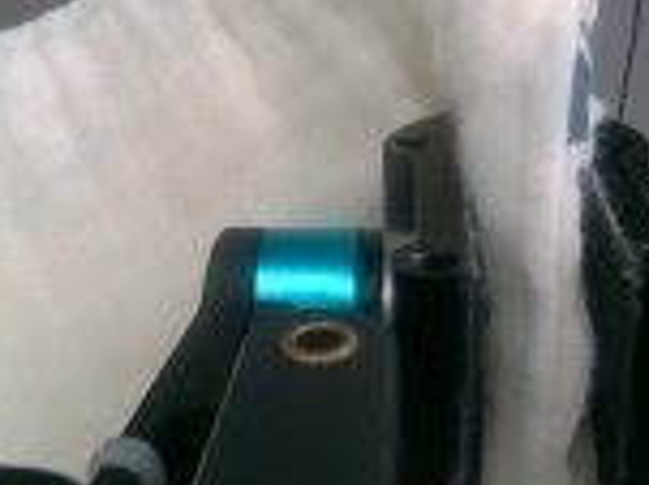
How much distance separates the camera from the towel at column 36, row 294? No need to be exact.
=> That's 17 cm.
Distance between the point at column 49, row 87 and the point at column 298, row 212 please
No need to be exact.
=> Around 5 cm, point to point.
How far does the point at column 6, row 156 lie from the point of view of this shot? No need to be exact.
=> The depth is 17 cm.
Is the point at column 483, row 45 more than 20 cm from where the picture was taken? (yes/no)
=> No
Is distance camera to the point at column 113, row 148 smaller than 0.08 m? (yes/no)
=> No
